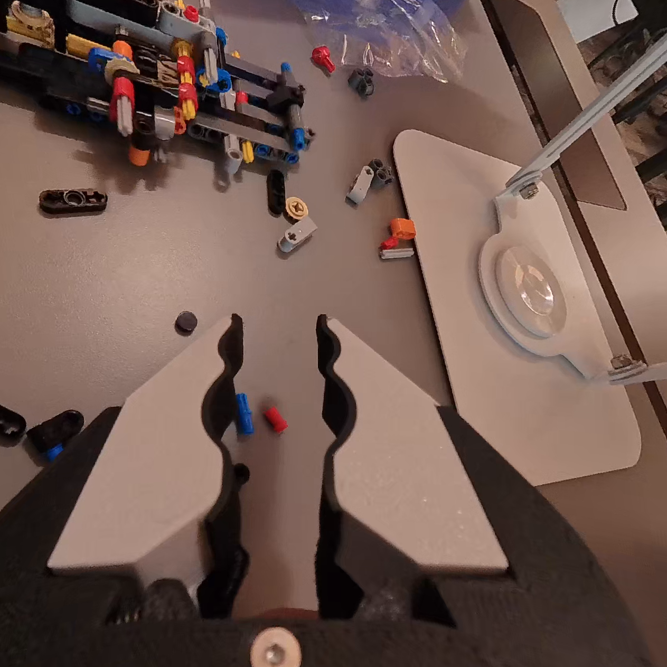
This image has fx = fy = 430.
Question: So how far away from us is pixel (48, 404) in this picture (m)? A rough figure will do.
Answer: 0.12 m

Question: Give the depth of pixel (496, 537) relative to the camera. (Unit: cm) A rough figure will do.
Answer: 7 cm

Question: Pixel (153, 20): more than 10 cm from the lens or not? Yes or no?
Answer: Yes

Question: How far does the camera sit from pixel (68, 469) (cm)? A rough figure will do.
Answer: 7 cm

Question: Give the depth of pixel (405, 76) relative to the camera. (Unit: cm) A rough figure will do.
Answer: 32 cm

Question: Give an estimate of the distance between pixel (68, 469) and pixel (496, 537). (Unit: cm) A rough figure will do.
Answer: 7 cm

